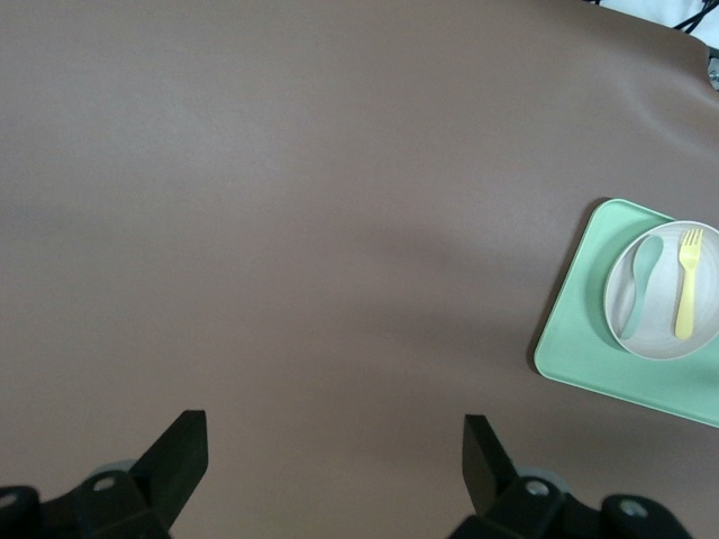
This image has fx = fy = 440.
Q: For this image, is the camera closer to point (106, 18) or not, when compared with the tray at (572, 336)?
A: yes
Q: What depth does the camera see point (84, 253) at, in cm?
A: 53.2 centimeters
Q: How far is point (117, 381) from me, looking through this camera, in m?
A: 0.567 meters
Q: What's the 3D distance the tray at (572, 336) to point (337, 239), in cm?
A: 36.0 centimeters
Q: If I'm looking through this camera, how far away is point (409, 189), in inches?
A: 21.9 inches
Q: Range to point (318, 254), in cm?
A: 56.1 centimeters
